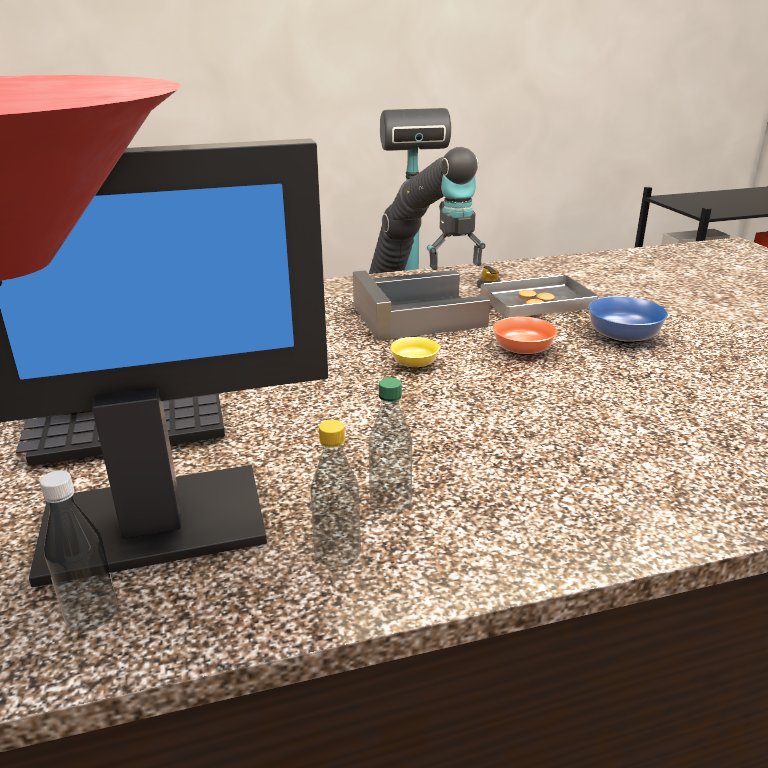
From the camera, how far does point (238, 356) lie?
0.83 metres

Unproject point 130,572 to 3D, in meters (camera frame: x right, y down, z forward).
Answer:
(-0.298, 0.221, 0.833)

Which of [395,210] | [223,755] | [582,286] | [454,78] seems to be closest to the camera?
[223,755]

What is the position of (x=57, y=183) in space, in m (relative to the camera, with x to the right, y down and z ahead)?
(-0.275, -0.169, 0.597)

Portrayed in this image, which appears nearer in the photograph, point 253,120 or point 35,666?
point 35,666

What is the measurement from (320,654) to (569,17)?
3619 millimetres

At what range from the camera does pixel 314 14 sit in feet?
10.49

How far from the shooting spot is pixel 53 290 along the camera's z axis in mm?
737

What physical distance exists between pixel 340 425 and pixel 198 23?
2.92 meters

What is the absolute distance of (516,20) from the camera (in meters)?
3.45

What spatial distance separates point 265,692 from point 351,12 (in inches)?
125.39

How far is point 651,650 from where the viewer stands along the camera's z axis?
3.133 feet

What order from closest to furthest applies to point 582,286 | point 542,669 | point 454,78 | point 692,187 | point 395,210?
point 542,669 → point 582,286 → point 395,210 → point 454,78 → point 692,187

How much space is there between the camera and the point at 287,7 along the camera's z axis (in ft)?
10.36

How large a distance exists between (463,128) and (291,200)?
3101 millimetres

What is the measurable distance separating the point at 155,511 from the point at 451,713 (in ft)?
1.47

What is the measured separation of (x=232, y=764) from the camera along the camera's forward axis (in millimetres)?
829

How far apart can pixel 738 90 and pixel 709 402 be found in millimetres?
3527

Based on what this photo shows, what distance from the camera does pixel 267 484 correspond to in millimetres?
986

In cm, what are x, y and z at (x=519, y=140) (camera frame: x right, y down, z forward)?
(71.2, -128.0, 372.7)

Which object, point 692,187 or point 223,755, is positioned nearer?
point 223,755

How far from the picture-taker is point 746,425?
111.5 centimetres

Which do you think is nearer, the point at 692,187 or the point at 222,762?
the point at 222,762
